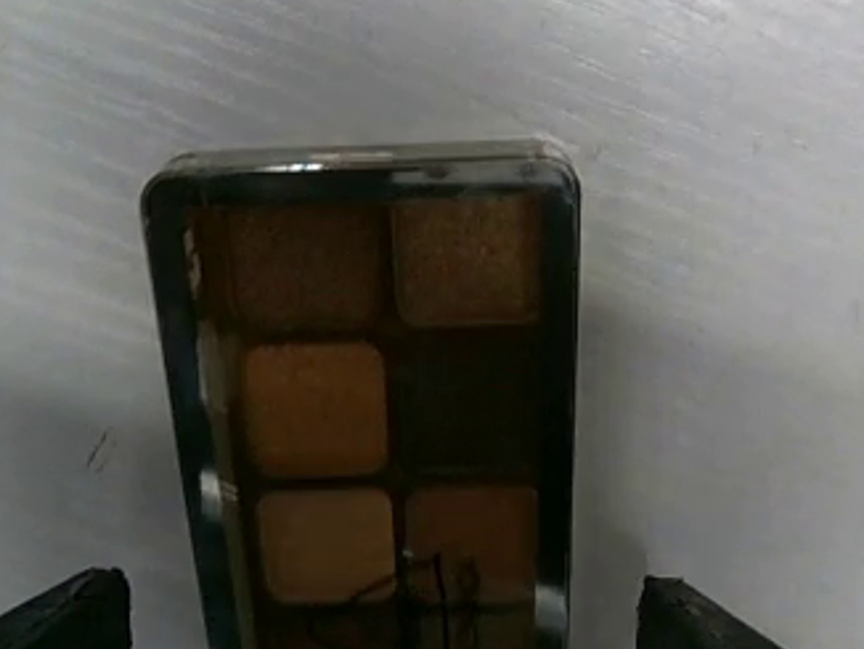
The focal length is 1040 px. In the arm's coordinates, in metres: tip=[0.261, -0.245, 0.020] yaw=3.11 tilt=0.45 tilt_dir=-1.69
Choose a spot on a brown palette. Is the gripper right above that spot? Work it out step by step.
Brown palette: pixel (369, 552)
Where the gripper would land: (377, 584)
Gap right in the picture ≈ -0.001 m
Gap up in the picture ≈ 0.005 m
Picture right, in the arm's axes = (cos(yaw), sin(yaw)) = (cos(3.11), sin(3.11)) = (-1.000, 0.032)
Picture up, in the arm's axes = (-sin(yaw), cos(yaw)) = (-0.032, -1.000)
Move = gap right × picture right + gap up × picture up = -0.001 × (-1.000, 0.032) + 0.005 × (-0.032, -1.000) = (0.001, -0.005) m
New position = tip + move = (0.261, -0.245) + (0.001, -0.005) = (0.262, -0.250) m
Distance to move = √(0.001² + (-0.005)²) = 0.005 m
Lined up (within 0.02 m)? 0.005 < 0.02, so yes
